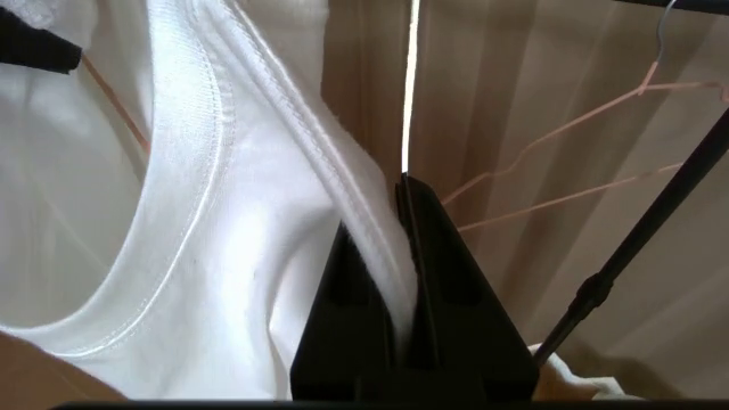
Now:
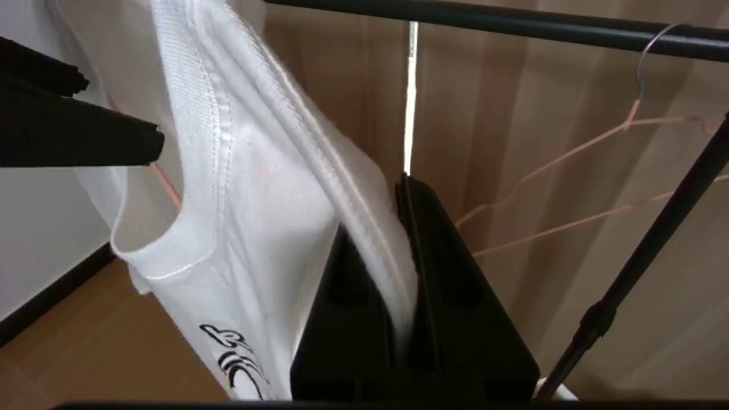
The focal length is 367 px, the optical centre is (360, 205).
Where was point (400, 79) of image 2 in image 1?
[400, 40]
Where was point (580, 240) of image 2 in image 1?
[580, 211]
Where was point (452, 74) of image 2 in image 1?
[455, 35]
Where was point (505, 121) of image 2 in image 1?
[509, 86]
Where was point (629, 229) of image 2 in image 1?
[631, 200]
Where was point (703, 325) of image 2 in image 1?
[697, 296]
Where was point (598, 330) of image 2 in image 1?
[594, 301]
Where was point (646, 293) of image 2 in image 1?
[643, 264]
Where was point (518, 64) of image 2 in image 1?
[526, 24]
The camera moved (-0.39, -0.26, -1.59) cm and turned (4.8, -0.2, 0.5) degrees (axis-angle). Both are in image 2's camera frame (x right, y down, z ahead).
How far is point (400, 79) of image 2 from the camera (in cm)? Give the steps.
In image 1: (400, 40)
Lens distortion: small
Corrected for the turn = (400, 40) rotated by (-4.8, 0.2, -0.5) degrees = (399, 75)
Shift in y = 75 − 79 = -4 px, too small to triangulate
Depth ≈ 74.3 cm
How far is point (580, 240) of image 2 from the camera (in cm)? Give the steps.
In image 1: (580, 211)
Lens distortion: small
Corrected for the turn = (580, 211) rotated by (-4.8, 0.2, -0.5) degrees = (583, 240)
Shift in x = 583 − 580 = 3 px, too small to triangulate
Depth ≈ 75.3 cm
